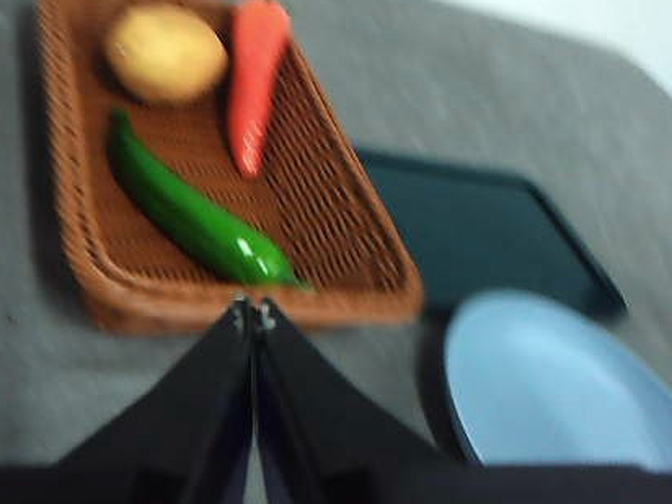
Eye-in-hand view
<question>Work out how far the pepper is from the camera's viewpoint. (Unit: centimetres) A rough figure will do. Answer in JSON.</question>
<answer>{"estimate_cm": 39}</answer>
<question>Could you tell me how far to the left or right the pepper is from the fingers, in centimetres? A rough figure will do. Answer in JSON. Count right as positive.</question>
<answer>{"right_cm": -3}</answer>
